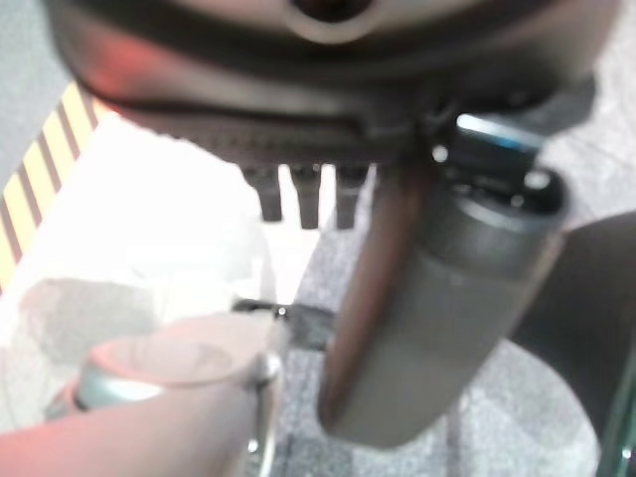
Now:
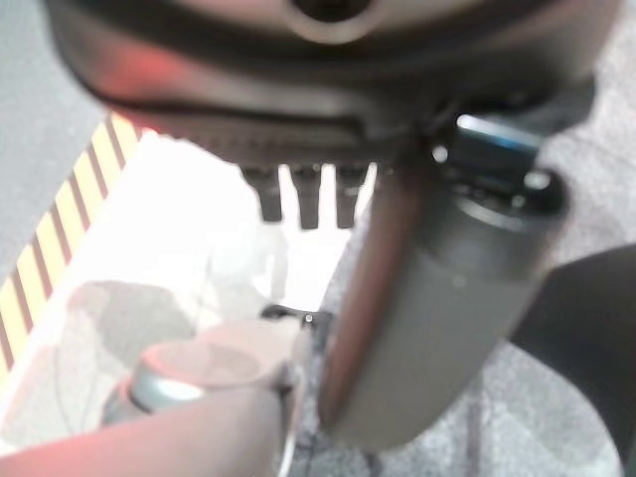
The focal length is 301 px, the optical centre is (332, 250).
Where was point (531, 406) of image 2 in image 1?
[509, 391]
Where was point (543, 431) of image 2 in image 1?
[521, 416]
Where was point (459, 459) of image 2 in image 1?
[440, 448]
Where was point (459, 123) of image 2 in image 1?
on the gripper
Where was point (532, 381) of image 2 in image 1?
[509, 365]
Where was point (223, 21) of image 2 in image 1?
on the gripper
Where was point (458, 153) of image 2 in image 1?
on the gripper
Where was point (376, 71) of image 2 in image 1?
on the gripper
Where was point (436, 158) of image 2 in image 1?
on the gripper
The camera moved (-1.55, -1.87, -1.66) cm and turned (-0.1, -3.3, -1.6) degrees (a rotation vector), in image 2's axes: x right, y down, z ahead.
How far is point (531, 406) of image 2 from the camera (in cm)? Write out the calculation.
Same point in image 1: (509, 391)
Lens distortion: small
Corrected for the turn = (509, 391) rotated by (0.1, 3.3, 1.6) degrees = (529, 401)
Shift in y = 401 − 406 = -5 px, too small to triangulate
Estimated depth ≈ 51.1 cm
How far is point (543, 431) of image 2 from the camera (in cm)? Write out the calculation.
Same point in image 1: (521, 416)
Lens distortion: small
Corrected for the turn = (521, 416) rotated by (0.1, 3.3, 1.6) degrees = (541, 427)
Shift in y = 427 − 431 = -4 px, too small to triangulate
Estimated depth ≈ 50.7 cm
